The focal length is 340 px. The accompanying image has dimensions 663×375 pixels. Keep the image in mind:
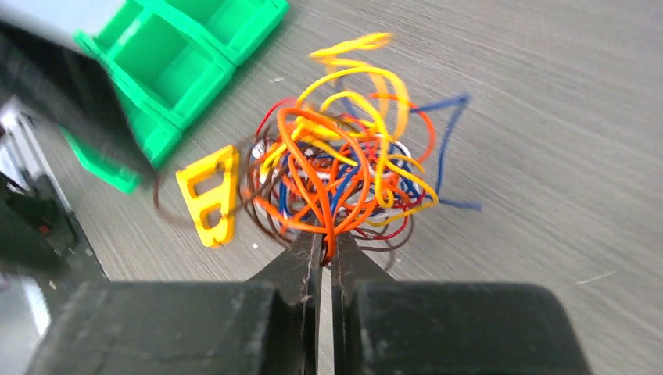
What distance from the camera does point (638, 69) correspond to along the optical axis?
32.5 cm

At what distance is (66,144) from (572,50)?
31.85 inches

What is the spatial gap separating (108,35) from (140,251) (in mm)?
445

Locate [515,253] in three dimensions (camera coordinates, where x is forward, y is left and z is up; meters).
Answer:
(0.310, -0.168, -0.060)

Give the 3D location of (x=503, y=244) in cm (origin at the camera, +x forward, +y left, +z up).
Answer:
(31.6, -16.0, -5.2)

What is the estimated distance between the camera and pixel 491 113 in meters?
0.362

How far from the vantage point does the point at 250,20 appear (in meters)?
0.486

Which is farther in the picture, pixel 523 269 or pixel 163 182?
pixel 163 182

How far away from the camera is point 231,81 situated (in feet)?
1.721

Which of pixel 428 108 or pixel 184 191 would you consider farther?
pixel 184 191

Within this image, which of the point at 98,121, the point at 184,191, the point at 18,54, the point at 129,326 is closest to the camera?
the point at 129,326

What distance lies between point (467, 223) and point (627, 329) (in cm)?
14.3

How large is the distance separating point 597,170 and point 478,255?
0.134 m

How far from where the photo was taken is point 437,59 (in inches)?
16.04

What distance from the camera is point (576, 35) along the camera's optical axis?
358 millimetres

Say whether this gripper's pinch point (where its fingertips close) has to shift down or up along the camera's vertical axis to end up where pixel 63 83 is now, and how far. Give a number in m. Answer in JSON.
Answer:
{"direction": "up", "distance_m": 0.064}

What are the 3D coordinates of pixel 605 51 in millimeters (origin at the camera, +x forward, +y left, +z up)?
(341, -278, 140)

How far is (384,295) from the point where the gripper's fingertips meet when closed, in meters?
0.116

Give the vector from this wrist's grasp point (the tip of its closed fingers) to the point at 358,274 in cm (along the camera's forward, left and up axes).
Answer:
(-6.4, -0.9, -0.5)

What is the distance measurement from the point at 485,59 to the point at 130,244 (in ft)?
1.744

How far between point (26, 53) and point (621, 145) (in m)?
0.428

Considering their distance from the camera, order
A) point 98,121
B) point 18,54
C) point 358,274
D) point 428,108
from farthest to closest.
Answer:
point 428,108 > point 98,121 > point 18,54 > point 358,274

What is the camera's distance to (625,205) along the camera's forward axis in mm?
293

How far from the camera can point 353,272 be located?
0.285 ft

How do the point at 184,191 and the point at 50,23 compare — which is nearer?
the point at 184,191

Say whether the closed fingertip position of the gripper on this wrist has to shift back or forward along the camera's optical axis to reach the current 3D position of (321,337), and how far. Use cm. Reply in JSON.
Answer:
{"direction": "forward", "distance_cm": 19.7}

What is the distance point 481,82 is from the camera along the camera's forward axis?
37.9 cm
